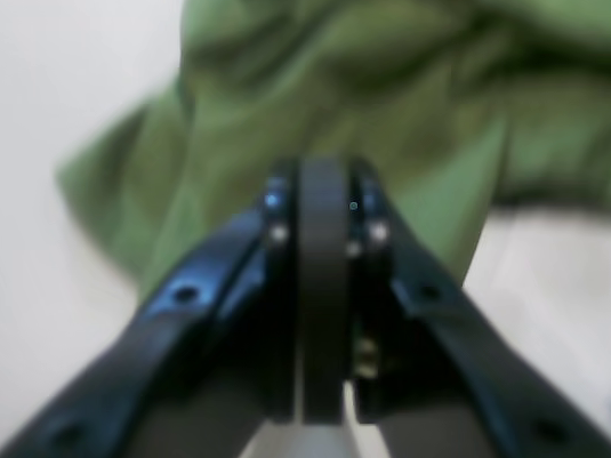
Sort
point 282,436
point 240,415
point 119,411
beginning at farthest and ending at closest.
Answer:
point 282,436 > point 240,415 > point 119,411

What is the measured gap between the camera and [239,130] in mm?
165

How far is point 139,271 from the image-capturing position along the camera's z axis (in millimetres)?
170

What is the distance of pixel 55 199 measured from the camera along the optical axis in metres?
0.185

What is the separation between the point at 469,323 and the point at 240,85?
11.4 cm

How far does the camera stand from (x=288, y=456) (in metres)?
0.155

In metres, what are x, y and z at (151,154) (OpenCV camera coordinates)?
(-0.043, -0.021, 0.175)

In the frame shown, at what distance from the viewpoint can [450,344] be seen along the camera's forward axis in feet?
0.242

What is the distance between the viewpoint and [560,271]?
0.538 ft

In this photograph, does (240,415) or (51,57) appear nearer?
(240,415)

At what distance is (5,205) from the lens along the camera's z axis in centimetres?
18.8

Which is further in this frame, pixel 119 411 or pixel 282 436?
pixel 282 436

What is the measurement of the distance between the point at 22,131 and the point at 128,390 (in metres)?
0.152

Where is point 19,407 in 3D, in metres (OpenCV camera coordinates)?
(-0.075, 0.047, 0.165)

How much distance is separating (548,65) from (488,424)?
128 mm

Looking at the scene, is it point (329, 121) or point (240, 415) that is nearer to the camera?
point (240, 415)

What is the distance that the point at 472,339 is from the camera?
7.5 cm

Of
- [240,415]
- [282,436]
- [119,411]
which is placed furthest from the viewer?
[282,436]

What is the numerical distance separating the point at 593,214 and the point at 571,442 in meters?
0.118

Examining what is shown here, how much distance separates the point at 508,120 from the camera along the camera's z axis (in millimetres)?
163

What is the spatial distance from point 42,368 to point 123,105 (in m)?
0.081

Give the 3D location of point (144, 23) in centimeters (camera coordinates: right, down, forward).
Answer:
(-5.2, -6.6, 20.1)

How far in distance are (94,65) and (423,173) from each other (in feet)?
0.364
